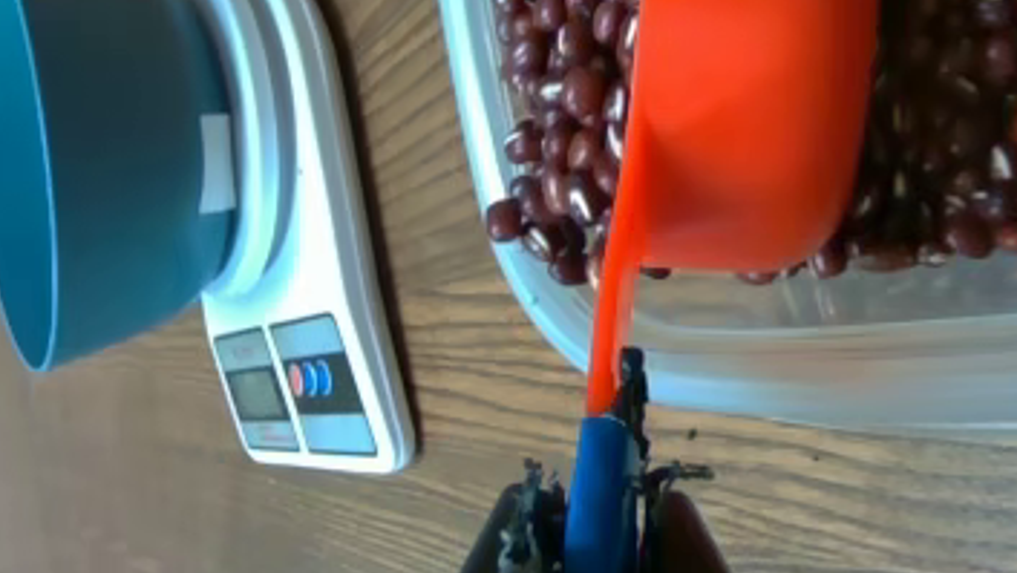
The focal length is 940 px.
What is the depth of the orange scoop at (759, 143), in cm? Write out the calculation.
True span ≈ 2.9 cm
Edge pixels: (625, 124), (856, 157)
Apparent span = √((856 - 625)² + (157 - 124)²) = 233 px
Distance from the camera = focal length × true span / apparent span = 940 × 2.9 / 233 = 11.7 cm
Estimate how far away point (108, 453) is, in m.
0.722
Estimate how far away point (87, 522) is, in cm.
81.4
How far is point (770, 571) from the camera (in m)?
0.221
